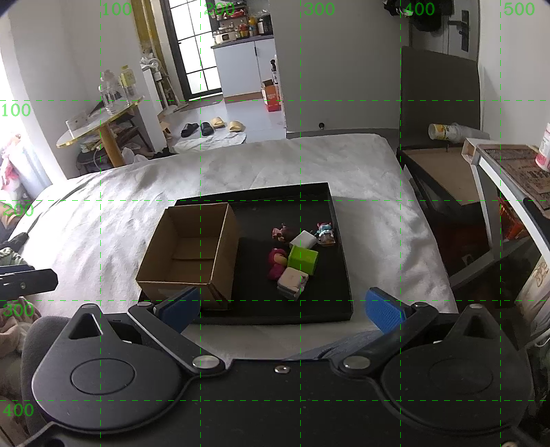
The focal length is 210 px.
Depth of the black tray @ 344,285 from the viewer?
Depth: 33.0 cm.

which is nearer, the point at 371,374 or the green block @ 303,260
The point at 371,374.

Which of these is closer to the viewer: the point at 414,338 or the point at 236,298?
The point at 414,338, by the look of it.

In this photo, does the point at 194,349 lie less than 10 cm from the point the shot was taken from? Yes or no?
Yes.

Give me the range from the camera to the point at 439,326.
It's about 6.6 cm away.

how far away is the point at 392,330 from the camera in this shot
Maybe 6.8 cm.

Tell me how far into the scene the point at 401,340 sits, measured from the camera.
6.1 cm.

